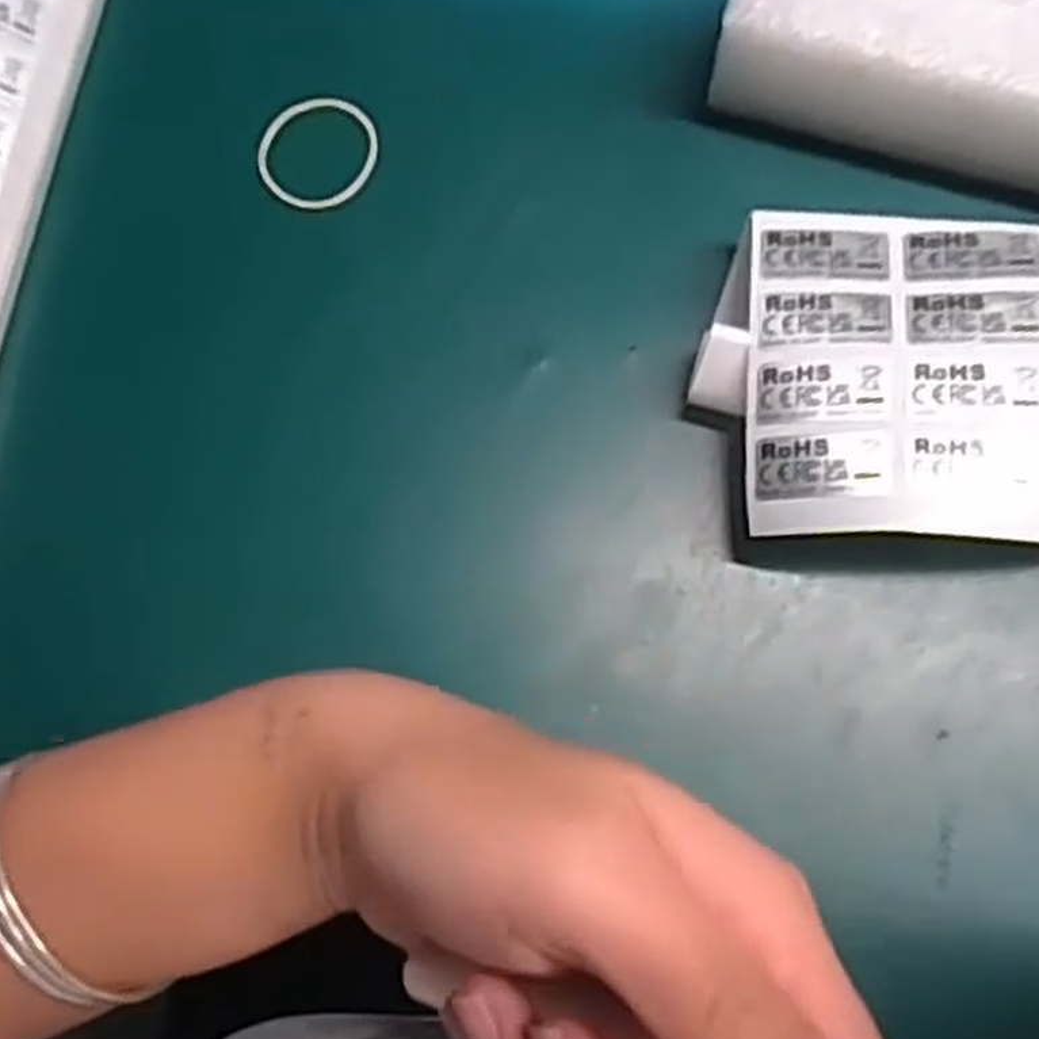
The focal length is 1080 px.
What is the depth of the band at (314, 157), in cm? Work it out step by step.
Edges: (253, 157), (381, 157)
Physical span: about 3.8 cm
Span in the image = 381 - 253 = 128 px
Distance from the camera = focal length * physical span / span in the image = 1080 * 3.8 / 128 = 32.1 cm
